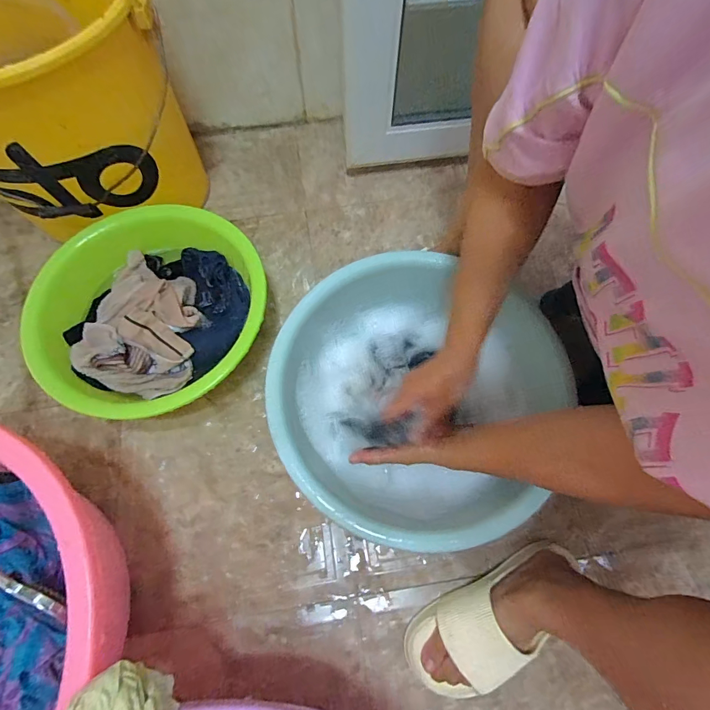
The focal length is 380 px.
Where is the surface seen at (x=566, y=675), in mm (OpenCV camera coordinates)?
(266, 403, 481)

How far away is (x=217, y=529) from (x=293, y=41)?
2.609 feet

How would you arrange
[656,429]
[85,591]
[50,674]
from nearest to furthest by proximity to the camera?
[656,429], [85,591], [50,674]

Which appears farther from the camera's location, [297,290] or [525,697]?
[297,290]

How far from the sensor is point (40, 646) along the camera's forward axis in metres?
0.434

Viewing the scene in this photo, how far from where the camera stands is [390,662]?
48.2cm

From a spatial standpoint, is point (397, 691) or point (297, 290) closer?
point (397, 691)

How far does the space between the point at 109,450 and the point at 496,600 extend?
559mm

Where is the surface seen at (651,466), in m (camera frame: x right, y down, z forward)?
(0.176, 0.066, 0.226)

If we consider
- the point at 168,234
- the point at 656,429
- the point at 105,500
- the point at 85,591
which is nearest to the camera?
the point at 656,429

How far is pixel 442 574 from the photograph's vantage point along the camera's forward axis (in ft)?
1.717

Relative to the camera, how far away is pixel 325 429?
0.539m

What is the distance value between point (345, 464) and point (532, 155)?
41.9 centimetres

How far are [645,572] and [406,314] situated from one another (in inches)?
19.44

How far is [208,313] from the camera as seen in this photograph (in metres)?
0.613

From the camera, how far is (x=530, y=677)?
0.482 metres

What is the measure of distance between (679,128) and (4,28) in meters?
0.766

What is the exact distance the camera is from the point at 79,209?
57.0 centimetres

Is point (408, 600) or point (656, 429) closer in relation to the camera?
point (656, 429)

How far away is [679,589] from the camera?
0.511 meters

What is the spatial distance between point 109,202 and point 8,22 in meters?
0.234

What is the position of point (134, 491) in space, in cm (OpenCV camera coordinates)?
(-31.4, 19.5, 54.5)

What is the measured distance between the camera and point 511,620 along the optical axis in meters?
0.447
